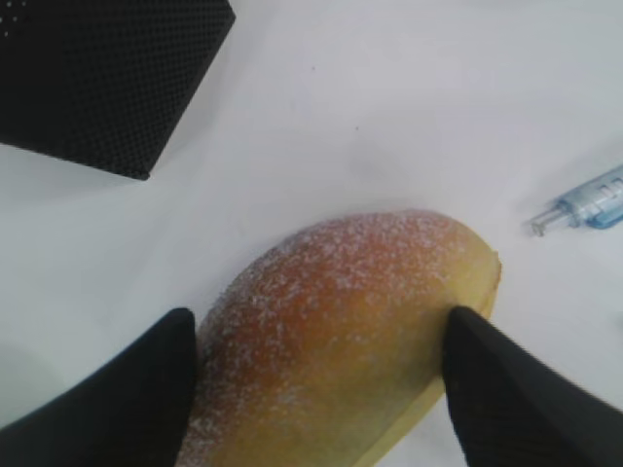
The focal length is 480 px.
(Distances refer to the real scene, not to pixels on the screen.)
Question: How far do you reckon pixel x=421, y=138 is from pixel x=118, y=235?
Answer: 115 millimetres

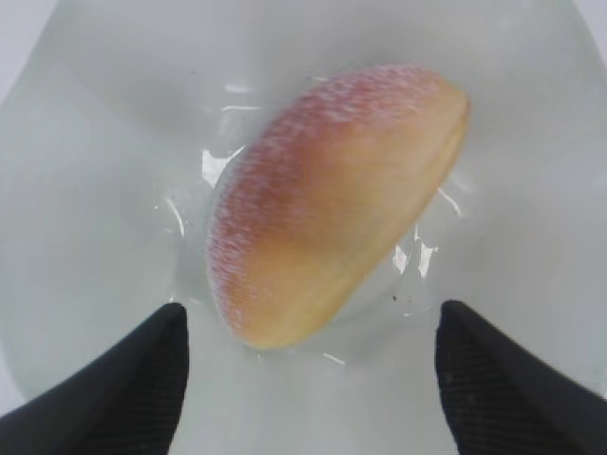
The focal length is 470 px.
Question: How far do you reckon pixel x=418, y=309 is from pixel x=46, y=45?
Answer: 168 millimetres

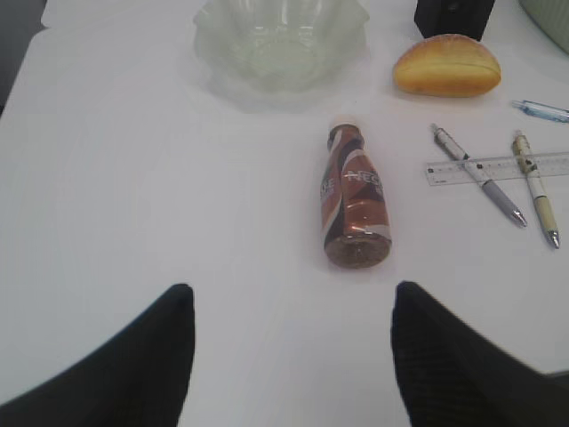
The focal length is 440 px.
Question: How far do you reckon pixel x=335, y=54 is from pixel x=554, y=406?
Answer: 548 millimetres

